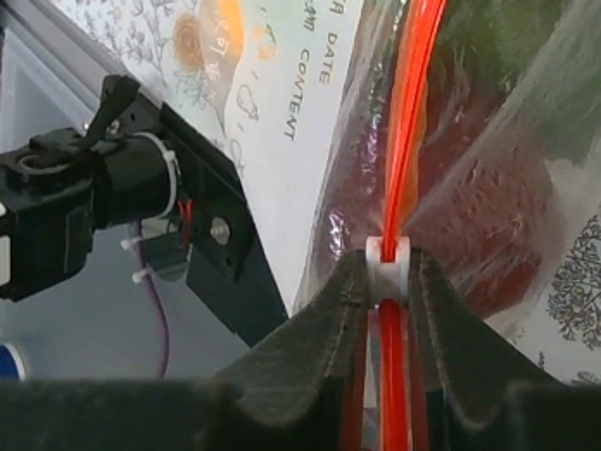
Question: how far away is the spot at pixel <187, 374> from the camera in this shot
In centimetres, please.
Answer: Close to 59 cm.

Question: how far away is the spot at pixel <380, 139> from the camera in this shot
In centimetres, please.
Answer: Close to 15 cm.

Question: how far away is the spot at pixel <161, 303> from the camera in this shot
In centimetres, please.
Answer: Close to 59 cm.

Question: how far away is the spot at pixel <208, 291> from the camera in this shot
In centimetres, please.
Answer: Close to 54 cm.

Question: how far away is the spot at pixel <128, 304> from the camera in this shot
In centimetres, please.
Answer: Close to 64 cm.

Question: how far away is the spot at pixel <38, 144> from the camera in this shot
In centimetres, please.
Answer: Close to 45 cm.

